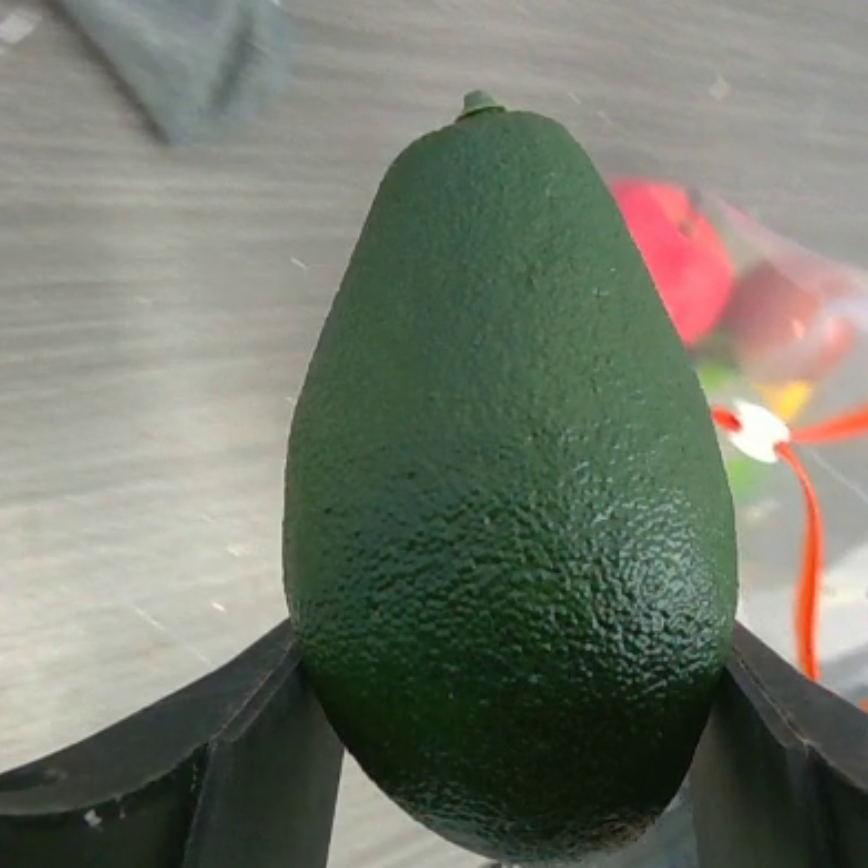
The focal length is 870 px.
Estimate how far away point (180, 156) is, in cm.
30.3
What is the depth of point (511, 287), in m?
0.100
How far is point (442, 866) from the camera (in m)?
0.435
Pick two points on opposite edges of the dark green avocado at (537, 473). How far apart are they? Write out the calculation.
Physical size ≈ 5.5 cm
Edge pixels: (284, 493), (722, 459)
Size in pixels = √((722 - 284)² + (493 - 459)²) = 439 px
